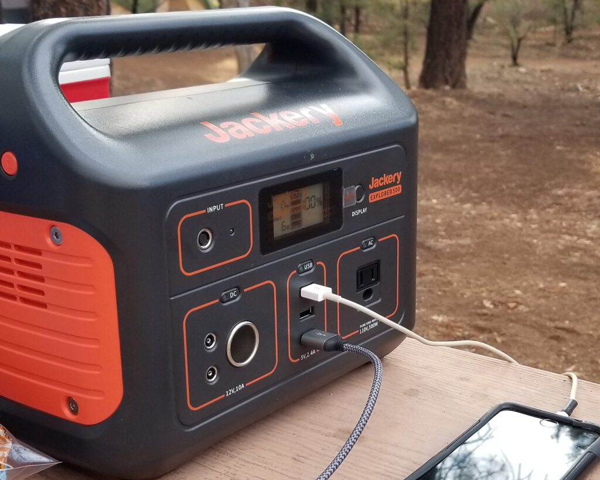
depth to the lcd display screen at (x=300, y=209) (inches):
28
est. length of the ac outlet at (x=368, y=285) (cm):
7
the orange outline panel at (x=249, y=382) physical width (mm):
85
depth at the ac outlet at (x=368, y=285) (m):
0.79
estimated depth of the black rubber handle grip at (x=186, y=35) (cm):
72
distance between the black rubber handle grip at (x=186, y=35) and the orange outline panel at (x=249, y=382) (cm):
21
